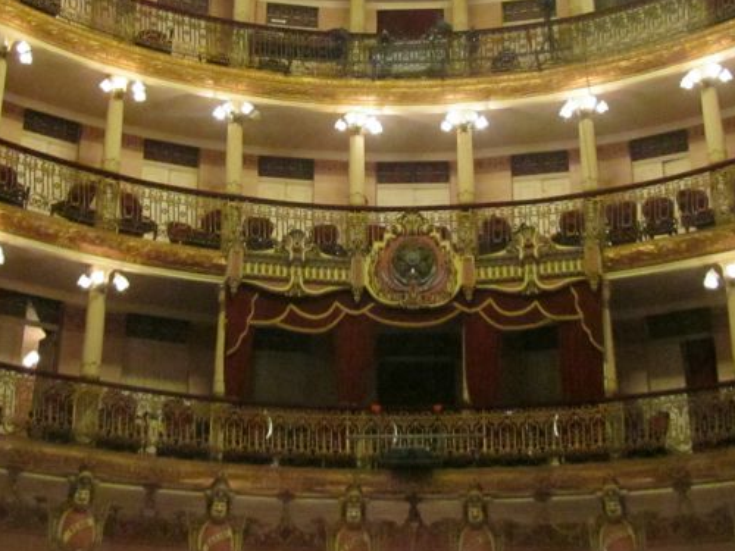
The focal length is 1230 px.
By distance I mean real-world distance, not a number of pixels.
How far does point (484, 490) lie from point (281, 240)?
23.8 feet

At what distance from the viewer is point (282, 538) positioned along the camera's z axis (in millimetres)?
25073

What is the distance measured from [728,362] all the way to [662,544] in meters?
4.11

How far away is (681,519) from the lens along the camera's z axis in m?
24.4

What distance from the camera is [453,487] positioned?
23.1 m

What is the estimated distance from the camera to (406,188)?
3005cm

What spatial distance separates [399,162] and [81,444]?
38.1ft

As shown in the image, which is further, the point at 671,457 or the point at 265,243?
the point at 265,243

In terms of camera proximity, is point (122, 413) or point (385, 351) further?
point (385, 351)

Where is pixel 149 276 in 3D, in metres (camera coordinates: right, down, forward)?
(-4.60, 0.03, 25.89)

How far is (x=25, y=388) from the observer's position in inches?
881

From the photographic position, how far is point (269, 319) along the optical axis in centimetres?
2535

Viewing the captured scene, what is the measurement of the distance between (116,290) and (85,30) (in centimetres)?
592

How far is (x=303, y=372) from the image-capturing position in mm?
27468

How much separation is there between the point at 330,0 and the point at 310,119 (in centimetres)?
519

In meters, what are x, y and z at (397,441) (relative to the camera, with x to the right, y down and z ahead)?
(0.57, 3.16, 23.74)

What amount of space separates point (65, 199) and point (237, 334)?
4.56 meters

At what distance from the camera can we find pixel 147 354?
26862 mm

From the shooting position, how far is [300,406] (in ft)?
78.7

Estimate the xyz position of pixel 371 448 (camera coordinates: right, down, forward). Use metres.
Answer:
(0.06, 3.30, 23.75)

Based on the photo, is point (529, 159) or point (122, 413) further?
point (529, 159)
